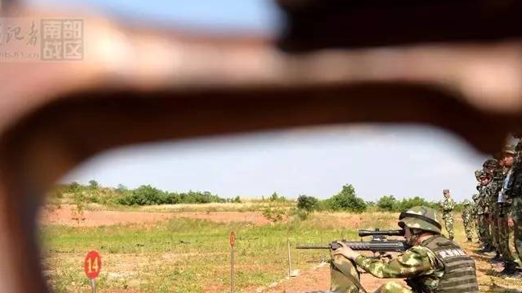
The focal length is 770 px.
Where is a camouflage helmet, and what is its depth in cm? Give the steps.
Location: (420, 219)
Edge pixels: (399, 216), (440, 222)
Apparent size = √((440 − 399)² + (222 − 216)²) = 41 px
Physical size ≈ 26.2 cm
Distance = focal length × physical size ÷ apparent size = 770 × 26.2 ÷ 41 = 492.0 cm
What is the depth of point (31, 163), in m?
1.861
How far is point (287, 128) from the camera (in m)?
1.826
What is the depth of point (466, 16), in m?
1.770
